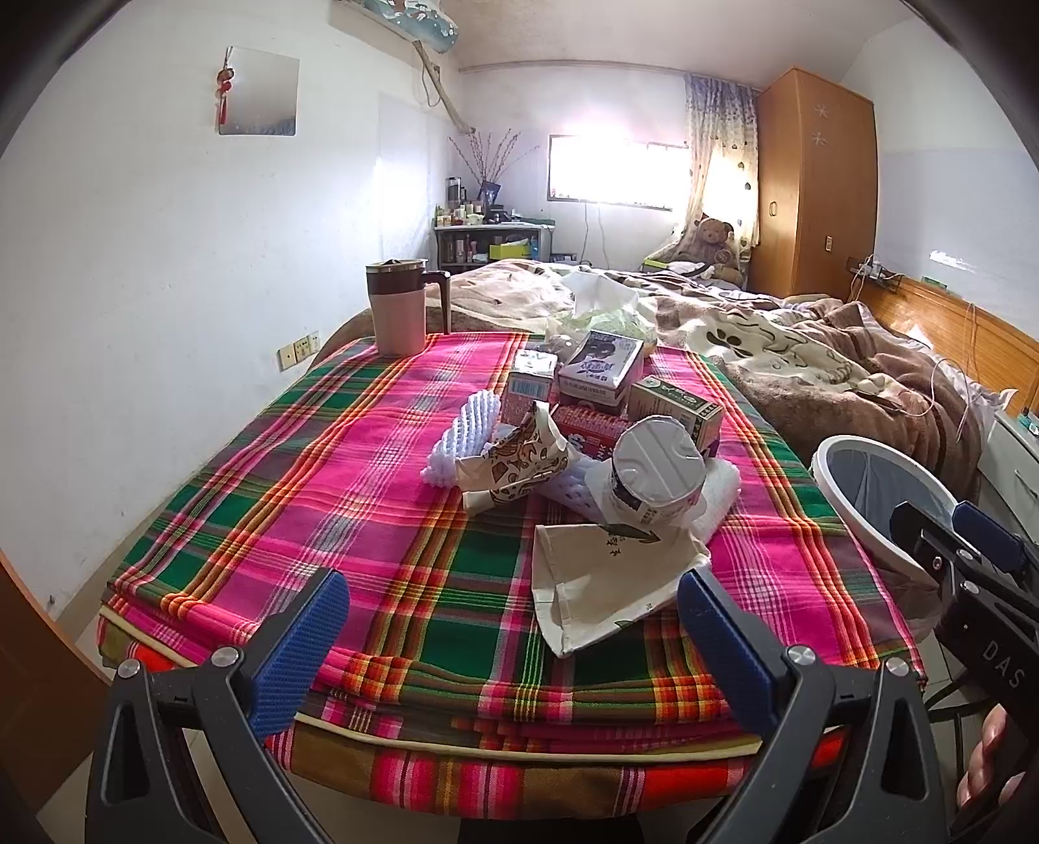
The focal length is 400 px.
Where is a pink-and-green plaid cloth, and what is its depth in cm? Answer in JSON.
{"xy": [438, 654], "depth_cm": 17.2}
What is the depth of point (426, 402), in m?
0.40
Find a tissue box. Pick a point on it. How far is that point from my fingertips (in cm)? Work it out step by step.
Where the fingertips would meet: pixel (514, 560), depth ≈ 13.1 cm
Tissue box: pixel (532, 371), depth ≈ 29.3 cm
Ahead = object depth - fingertip depth = 29.3 - 13.1 = 16.2 cm
Right of the fingertips ≈ 1.3 cm
Down from the fingertips ≈ -9.8 cm
Straight-line distance = sqrt(ahead^2 + right^2 + down^2) = sqrt(16.2^2 + 1.3^2 + (-9.8)^2) = 19.0 cm
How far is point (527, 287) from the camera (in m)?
1.12
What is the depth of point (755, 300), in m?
1.42
